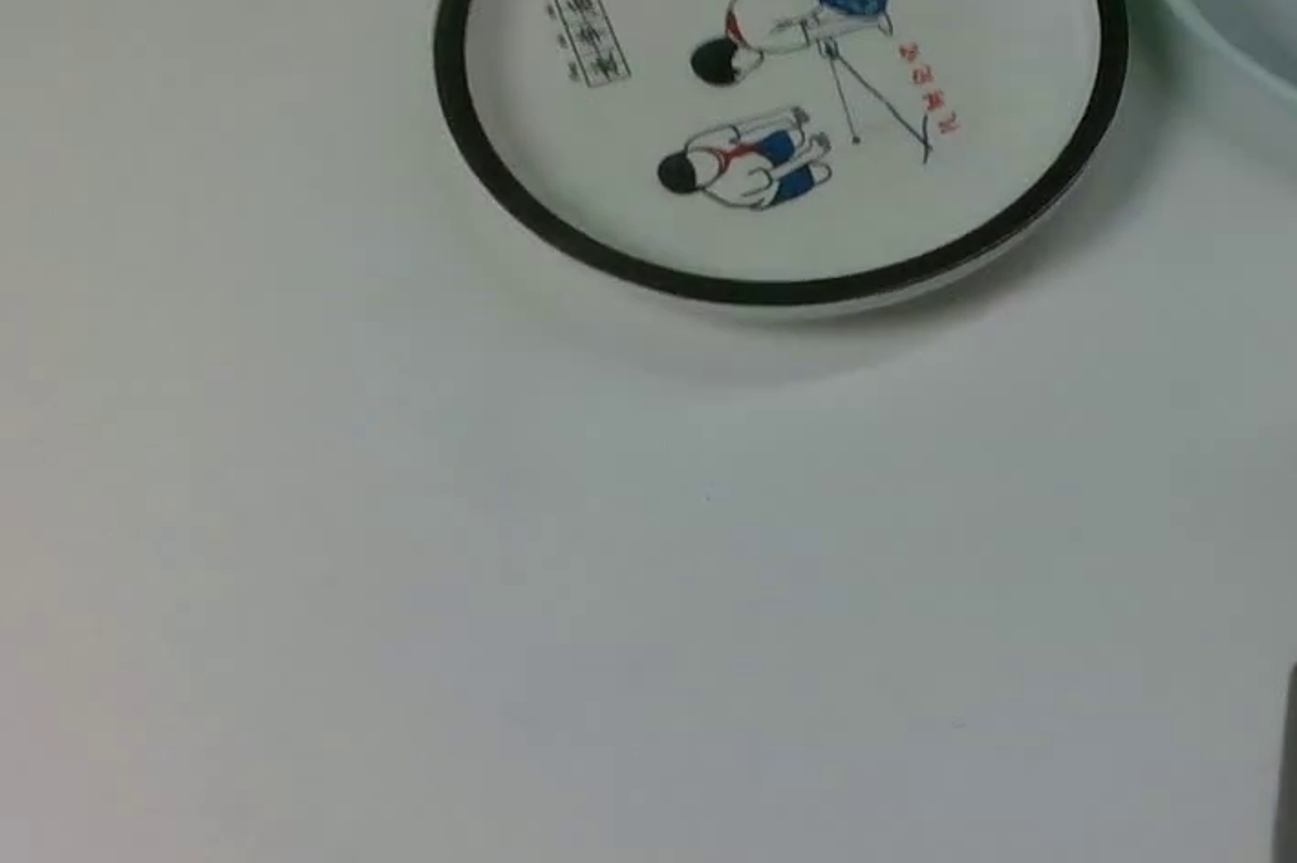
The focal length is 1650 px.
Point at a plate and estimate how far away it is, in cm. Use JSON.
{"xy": [783, 19], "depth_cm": 47.7}
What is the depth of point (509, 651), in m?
0.38
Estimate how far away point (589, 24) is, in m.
0.48
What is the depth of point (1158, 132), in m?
0.46
